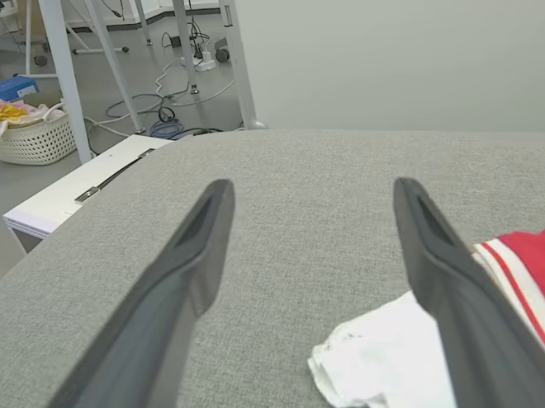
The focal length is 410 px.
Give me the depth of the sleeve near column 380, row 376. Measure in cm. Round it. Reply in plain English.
The sleeve near column 380, row 376 sits about 20 cm away.
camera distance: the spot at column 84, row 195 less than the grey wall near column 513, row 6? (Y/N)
N
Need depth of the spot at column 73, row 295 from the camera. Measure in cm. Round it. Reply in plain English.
Close to 30 cm.
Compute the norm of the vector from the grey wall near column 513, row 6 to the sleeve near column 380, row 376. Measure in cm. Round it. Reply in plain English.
Close to 53 cm.
